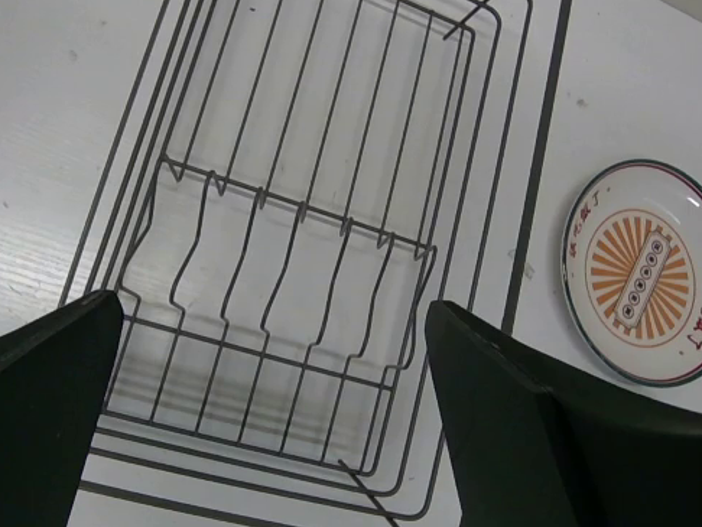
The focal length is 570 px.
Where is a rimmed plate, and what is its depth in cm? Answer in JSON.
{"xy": [650, 256], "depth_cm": 52.0}
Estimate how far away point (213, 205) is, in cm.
41.6
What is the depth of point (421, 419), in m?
0.44
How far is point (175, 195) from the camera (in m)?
0.41
